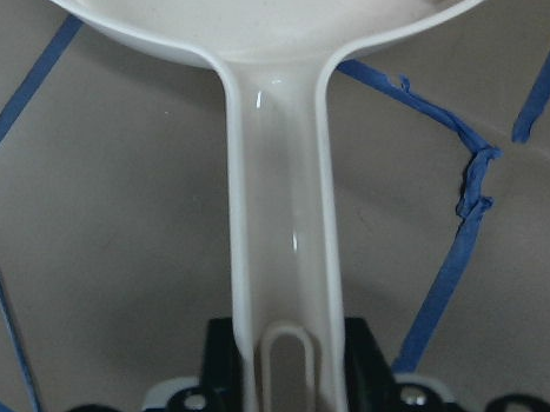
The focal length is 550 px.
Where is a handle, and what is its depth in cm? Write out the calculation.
Location: (283, 230)
Opposite edges: (232, 254), (336, 250)
Size in the image = sqrt((336 - 232)^2 + (254 - 250)^2) = 104 px
True size ≈ 2.7 cm
Depth = focal length * true size / size in the image = 550 * 2.7 / 104 = 14.3 cm
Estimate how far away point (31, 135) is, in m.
0.29
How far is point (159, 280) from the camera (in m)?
0.27
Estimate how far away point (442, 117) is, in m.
0.28
